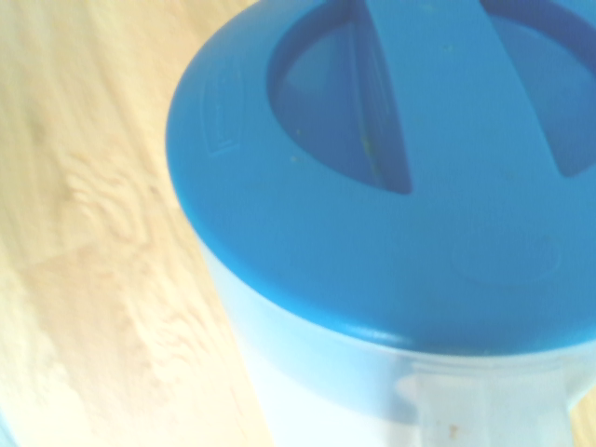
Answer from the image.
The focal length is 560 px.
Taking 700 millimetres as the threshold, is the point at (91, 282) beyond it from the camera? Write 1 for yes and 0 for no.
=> 0
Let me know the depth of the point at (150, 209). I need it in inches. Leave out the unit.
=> 14.0
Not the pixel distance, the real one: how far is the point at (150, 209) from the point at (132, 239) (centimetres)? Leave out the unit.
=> 2.3
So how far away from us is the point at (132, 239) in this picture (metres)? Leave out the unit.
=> 0.357
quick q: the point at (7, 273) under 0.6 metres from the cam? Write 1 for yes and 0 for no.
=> 1
